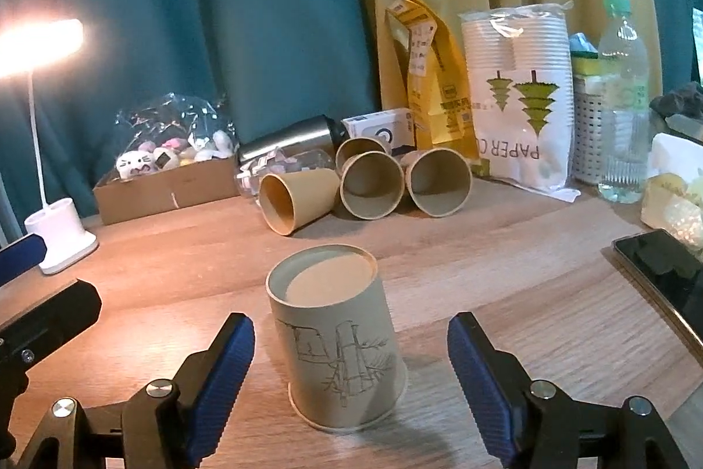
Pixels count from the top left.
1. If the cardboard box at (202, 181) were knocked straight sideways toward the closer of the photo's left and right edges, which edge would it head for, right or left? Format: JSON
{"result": "left"}
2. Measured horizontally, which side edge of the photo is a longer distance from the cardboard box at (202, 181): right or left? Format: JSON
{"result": "right"}
